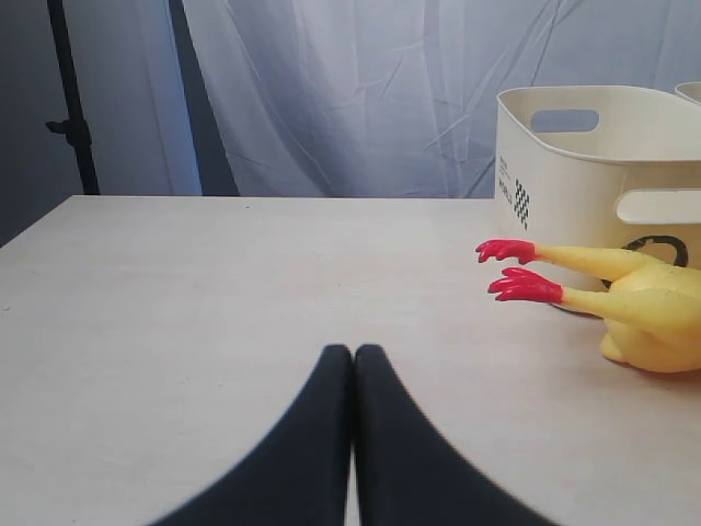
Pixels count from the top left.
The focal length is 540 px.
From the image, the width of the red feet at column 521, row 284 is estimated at 0.8 inches.
